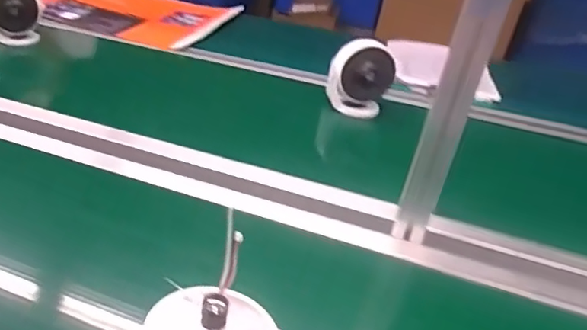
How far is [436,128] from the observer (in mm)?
686

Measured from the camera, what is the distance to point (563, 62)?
2558 mm

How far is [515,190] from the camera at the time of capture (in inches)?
45.40

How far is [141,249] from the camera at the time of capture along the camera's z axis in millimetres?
1963

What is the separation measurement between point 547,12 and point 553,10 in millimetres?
22

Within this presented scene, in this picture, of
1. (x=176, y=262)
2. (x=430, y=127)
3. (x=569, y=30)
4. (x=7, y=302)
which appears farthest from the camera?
(x=569, y=30)

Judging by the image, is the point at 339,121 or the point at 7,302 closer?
the point at 7,302

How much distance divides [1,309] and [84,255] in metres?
1.360

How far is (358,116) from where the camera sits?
1.108 meters

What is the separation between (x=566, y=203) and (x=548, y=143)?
0.120 metres

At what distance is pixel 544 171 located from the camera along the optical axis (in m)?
1.137

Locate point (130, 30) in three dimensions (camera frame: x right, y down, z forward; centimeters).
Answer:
(-41.0, -33.6, 132.7)

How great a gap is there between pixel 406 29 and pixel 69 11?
1435 mm

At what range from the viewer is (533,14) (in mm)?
2484

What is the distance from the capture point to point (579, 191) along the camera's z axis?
3.703ft

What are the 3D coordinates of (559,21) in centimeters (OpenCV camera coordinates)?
(106.5, -58.5, 248.4)

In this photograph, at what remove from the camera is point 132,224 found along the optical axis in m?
1.917

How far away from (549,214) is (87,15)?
119.3 centimetres

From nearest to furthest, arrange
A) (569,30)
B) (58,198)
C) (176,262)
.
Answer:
(58,198) < (176,262) < (569,30)

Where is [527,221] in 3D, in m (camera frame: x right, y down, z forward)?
(0.445, 0.112, 1.159)

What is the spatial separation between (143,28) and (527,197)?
95.3 centimetres

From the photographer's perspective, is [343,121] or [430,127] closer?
[430,127]

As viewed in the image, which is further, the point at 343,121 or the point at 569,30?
the point at 569,30
